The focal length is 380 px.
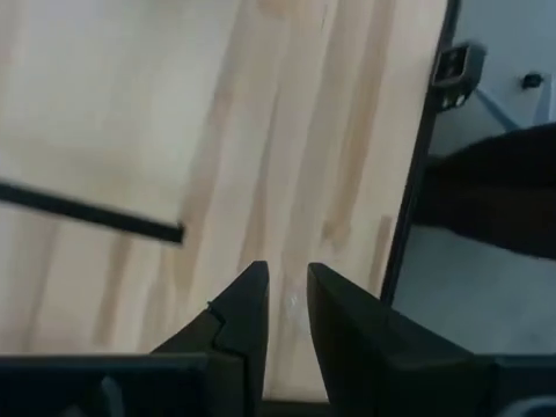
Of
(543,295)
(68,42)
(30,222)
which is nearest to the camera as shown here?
(68,42)

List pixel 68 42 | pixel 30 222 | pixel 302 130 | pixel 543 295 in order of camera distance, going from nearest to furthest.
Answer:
pixel 68 42 < pixel 30 222 < pixel 302 130 < pixel 543 295

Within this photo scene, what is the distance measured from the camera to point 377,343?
6.2 cm

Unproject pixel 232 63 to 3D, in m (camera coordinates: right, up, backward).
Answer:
(-0.049, 0.154, -0.397)

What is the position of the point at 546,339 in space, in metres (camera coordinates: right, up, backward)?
(1.317, -0.649, -1.908)

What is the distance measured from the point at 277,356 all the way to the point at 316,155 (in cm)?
24.1

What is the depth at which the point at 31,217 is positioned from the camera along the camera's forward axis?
0.341 metres

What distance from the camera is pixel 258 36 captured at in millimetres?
403

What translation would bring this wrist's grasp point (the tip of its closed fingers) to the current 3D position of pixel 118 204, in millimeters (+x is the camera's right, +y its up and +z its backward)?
(-105, 23, -123)

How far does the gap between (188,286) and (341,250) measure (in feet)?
0.616

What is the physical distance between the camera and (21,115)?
20.9 cm

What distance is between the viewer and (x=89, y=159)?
224 mm

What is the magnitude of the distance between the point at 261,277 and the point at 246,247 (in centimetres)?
32.9

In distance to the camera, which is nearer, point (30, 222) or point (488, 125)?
point (30, 222)

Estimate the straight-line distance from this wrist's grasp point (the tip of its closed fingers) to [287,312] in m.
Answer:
0.350

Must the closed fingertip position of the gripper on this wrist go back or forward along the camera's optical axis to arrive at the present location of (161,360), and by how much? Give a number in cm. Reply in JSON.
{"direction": "back", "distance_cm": 7.5}

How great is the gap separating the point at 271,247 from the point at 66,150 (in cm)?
25.7

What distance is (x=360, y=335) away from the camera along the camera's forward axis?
0.216ft

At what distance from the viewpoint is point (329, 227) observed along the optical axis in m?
0.455

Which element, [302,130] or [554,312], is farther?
[554,312]

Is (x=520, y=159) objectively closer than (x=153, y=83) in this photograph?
No

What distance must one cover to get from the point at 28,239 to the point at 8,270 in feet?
0.112

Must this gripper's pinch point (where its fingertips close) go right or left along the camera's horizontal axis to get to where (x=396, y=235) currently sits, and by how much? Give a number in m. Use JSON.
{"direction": "right", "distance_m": 0.148}

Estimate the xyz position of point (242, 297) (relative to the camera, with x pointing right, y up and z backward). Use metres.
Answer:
(-0.008, -0.019, -0.080)

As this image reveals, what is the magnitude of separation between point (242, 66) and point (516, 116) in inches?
62.31

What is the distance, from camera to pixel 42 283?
1.143 ft

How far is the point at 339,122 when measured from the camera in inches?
17.54
